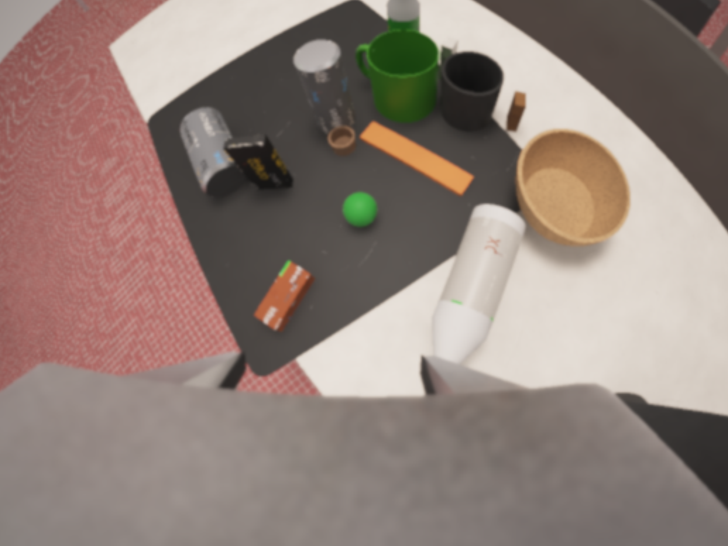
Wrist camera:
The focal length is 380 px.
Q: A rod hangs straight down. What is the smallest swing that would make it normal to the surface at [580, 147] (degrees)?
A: 77
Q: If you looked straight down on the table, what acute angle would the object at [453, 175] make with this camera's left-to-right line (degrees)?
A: 36
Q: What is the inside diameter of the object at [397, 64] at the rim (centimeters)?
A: 8.7
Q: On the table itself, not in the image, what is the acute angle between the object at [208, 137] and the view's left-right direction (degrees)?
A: 59
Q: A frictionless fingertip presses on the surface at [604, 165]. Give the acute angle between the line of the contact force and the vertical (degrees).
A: 78
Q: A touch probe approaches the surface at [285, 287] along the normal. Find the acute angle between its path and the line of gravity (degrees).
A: 0
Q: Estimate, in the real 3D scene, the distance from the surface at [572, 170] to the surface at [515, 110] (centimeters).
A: 10.8
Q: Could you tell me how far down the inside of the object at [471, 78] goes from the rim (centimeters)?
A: 7.4
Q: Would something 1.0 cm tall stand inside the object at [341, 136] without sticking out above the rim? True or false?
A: True
